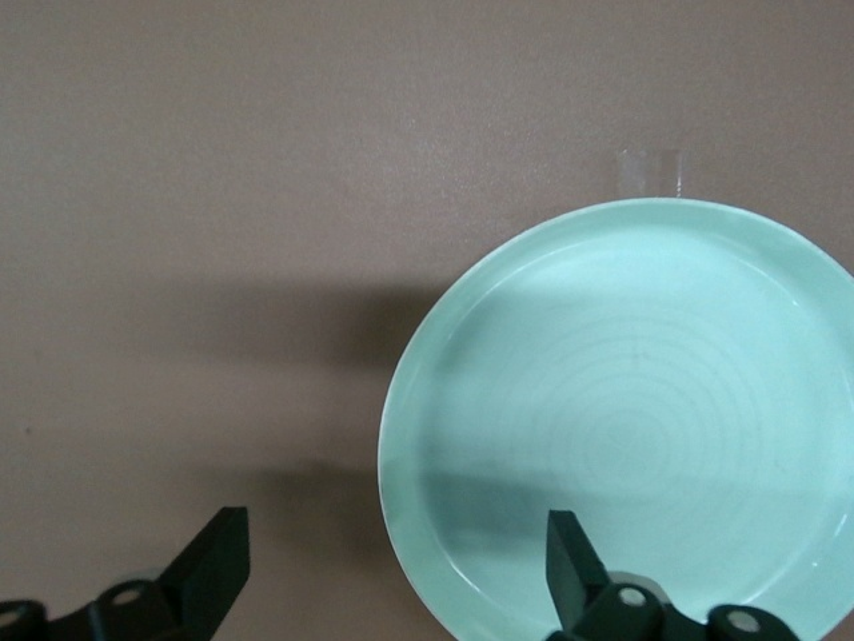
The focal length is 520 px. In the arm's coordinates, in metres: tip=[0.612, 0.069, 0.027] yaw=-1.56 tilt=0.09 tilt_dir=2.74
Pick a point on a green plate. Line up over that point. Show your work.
Green plate: pixel (638, 367)
Where the gripper would land: (405, 485)
Gap right in the image ≈ 0.085 m
Gap up in the image ≈ 0.040 m
Image right, in the arm's axes = (cos(yaw), sin(yaw)) = (cos(-1.56), sin(-1.56)) = (0.011, -1.000)
Image up, in the arm's axes = (-sin(yaw), cos(yaw)) = (1.000, 0.011)
Move = gap right · image right + gap up · image up = 0.085 · (0.011, -1.000) + 0.040 · (1.000, 0.011) = (0.041, -0.085) m
Target = tip + move = (0.612, 0.069) + (0.041, -0.085) = (0.653, -0.016) m
Distance to move = √(0.041² + (-0.085)²) = 0.094 m
Already lined up (within 0.02 m)? 0.094 ≥ 0.02, so no
